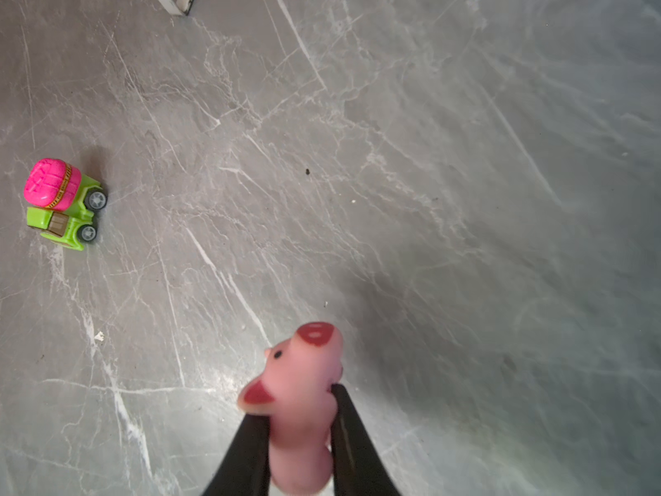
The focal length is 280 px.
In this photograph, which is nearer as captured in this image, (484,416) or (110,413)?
(484,416)

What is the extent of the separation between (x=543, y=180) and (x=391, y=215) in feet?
0.219

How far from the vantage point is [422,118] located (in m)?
0.148

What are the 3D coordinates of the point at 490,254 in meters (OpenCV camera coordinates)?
(0.072, 0.003, 0.137)

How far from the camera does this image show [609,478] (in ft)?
0.407

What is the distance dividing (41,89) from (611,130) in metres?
0.374

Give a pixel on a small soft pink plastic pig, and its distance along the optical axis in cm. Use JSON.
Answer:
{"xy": [302, 399], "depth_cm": 7.7}

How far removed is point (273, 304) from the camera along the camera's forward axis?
0.499 ft

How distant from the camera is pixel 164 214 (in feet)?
0.556

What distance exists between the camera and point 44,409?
0.567 ft

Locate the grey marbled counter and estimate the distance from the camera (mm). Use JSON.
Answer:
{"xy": [471, 172], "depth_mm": 142}

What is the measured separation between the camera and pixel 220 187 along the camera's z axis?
16.4 centimetres

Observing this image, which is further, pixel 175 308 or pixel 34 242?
pixel 34 242

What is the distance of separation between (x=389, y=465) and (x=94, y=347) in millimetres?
189

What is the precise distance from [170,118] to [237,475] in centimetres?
19.4

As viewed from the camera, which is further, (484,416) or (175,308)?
(175,308)

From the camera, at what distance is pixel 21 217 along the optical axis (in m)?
0.193

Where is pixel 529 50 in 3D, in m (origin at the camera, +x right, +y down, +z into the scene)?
(0.094, -0.089, 0.142)

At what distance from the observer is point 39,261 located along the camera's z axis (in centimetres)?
18.5
